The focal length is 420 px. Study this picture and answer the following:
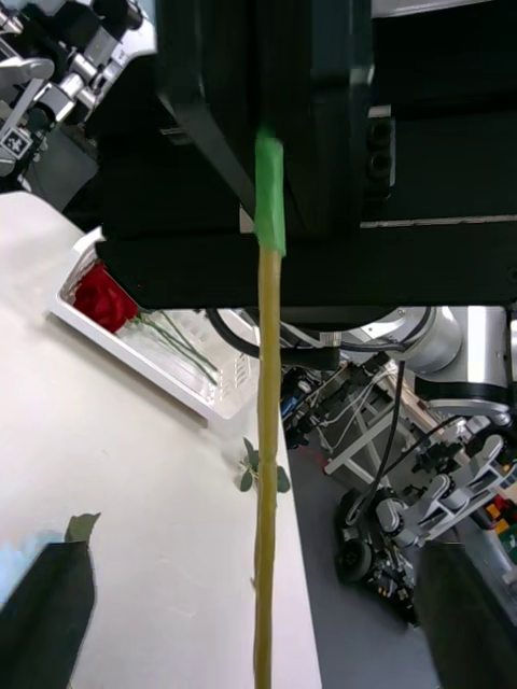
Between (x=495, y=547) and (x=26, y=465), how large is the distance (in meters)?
4.756

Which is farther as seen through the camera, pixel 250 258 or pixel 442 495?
pixel 442 495

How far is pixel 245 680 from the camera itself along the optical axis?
415 millimetres

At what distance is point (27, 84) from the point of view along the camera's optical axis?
185.3cm

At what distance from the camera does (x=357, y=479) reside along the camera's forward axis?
310.6 centimetres

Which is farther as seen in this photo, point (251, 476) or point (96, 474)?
point (251, 476)

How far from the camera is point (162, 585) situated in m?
0.427

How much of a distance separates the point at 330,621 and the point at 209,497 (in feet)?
5.235

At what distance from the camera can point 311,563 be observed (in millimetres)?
1982

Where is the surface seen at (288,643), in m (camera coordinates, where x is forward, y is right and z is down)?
(0.491, 0.038, 0.351)

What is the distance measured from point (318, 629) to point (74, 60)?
8.515 ft

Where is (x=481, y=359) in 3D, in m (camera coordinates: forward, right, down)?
(0.410, 0.221, 0.014)

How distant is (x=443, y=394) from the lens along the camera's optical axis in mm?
415

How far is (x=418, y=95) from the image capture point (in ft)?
0.305

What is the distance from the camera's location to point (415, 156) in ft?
0.315

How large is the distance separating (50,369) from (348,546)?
2.034 meters

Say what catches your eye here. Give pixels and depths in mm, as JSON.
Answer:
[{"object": "red rose", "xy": [107, 292], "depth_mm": 638}]

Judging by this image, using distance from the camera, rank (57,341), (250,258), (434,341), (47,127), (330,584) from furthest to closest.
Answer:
(330,584)
(47,127)
(57,341)
(434,341)
(250,258)
